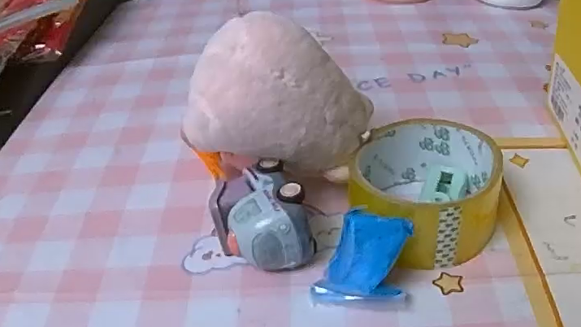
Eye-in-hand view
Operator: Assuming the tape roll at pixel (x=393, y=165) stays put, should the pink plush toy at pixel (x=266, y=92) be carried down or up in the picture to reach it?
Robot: down
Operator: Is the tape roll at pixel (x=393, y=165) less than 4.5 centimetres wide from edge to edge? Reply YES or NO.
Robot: NO
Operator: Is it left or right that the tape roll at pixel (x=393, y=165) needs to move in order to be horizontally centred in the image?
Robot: left
